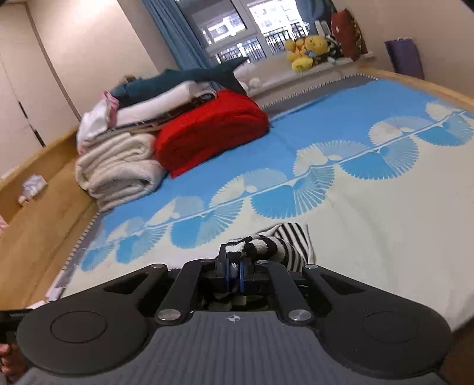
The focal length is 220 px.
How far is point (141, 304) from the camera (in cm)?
6.1
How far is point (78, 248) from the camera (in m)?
1.02
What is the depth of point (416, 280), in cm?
25.2
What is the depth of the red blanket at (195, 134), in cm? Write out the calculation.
True size ~ 53.5 cm
Opposite edges: (156, 153), (257, 105)
Size in pixels = sqrt((257 - 156)**2 + (153 - 105)**2) = 112 px
Distance from the camera = focal length * true size / size in pixels = 220 * 53.5 / 112 = 105.1 cm
